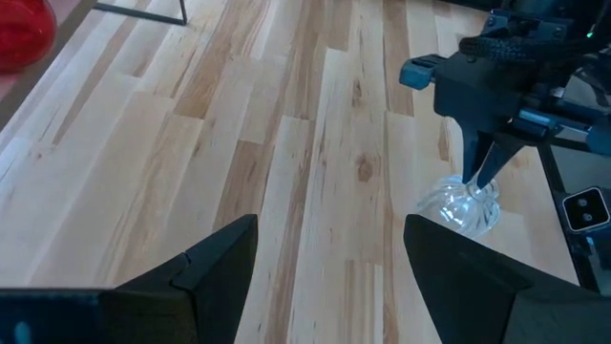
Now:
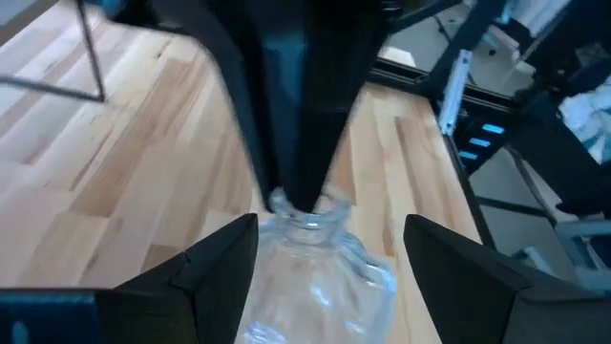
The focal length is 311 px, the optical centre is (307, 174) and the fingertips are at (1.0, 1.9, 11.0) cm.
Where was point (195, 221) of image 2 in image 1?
[271, 123]
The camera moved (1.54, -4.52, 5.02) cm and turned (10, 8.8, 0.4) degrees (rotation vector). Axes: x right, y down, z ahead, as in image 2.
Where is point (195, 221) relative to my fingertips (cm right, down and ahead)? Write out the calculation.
In image 1: (271, 123)
Lens distortion: small
With the camera's turn undone = (271, 123) rotated by (-10, -8.8, -0.4) degrees = (222, 178)
Shift in y = 178 - 221 = -43 px
Pixels from centre = 178 - 174 = 4 px
Depth = (focal length * move down - pixels from centre * move ahead) / shift = (311 * (-4.52) - 4 * 5.02) / (-43) = (-1405.72 - 20.08) / (-43) = -1425.8 / (-43) = 33.2 cm
Right of the camera = (x - centre x) * depth / focal length = (195 - 307) * 33.2 / 311 = -12.0 cm
Down from the camera = (y - centre y) * depth / focal length = (221 - 174) * 33.2 / 311 = 5.0 cm
From the fingertips = (right, down, depth) - fingertips = (-12.0, 5.0, 33.2) - (1.0, 1.9, 11.0) = (-13.0, 3.1, 22.2) cm
Would closing now pinch that exact spot? no
